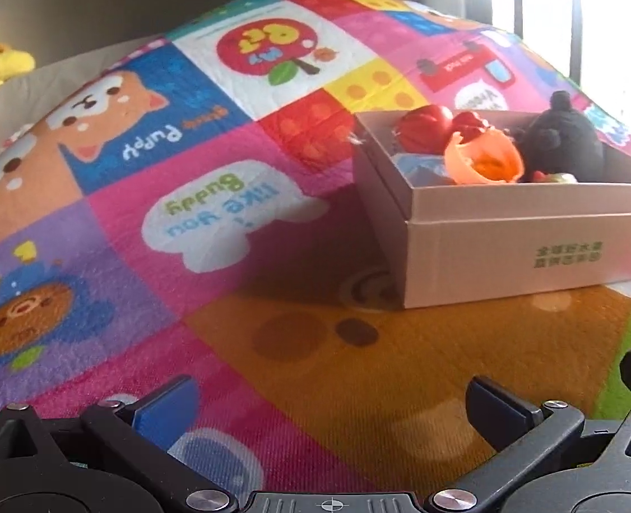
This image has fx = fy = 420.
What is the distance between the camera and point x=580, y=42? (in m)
2.122
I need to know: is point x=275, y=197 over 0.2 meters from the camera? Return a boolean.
True
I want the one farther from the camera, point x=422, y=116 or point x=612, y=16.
point x=612, y=16
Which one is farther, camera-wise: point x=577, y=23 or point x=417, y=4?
point x=577, y=23
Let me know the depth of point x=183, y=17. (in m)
1.093
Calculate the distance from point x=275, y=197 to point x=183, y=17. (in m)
1.061
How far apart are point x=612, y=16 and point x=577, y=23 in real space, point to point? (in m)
0.277
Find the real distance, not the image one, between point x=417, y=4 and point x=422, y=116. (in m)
0.485
